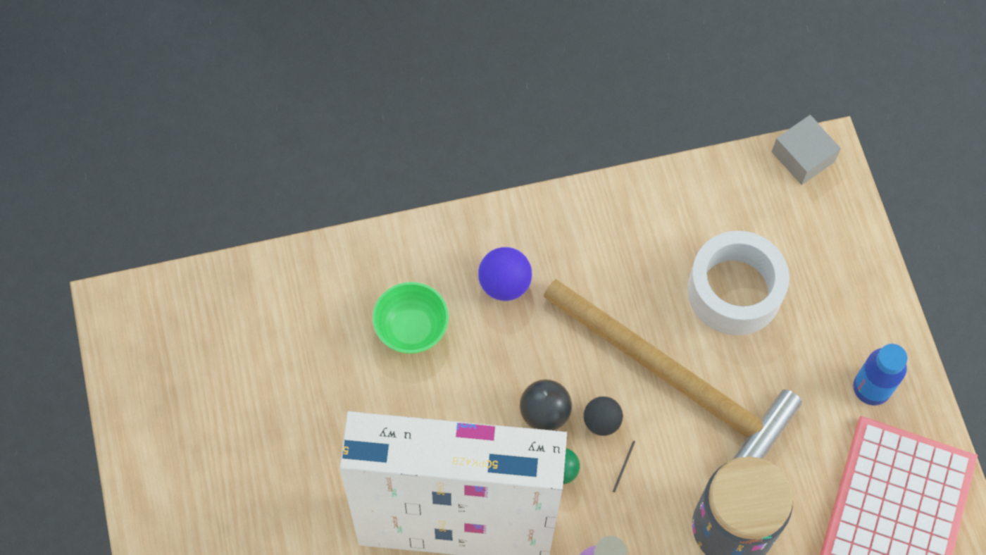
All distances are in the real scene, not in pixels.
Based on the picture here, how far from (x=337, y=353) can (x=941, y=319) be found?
1349 millimetres

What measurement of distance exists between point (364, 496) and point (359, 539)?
0.17 m

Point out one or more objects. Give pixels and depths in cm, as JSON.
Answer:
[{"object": "block", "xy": [806, 149], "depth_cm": 187.4}, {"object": "ball", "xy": [505, 273], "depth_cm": 178.2}]

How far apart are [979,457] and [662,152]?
748 millimetres

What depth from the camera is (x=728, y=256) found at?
6.046 feet

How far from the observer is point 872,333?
1824 mm

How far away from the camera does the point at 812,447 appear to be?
1.77 meters

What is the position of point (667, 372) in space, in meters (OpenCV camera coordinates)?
(0.189, 0.103, 1.777)

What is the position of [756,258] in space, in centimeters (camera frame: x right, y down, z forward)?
(29.5, -2.2, 183.1)

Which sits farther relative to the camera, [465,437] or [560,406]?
[560,406]

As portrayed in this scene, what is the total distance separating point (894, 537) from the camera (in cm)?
171.5

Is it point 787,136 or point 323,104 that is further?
point 323,104

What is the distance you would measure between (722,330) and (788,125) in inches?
46.71

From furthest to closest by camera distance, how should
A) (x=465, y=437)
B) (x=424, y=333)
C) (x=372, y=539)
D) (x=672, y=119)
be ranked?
(x=672, y=119)
(x=424, y=333)
(x=372, y=539)
(x=465, y=437)

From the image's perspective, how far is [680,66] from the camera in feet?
9.73

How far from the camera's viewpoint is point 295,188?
285.7 cm

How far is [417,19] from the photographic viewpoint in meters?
3.00

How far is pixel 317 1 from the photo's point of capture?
9.870ft
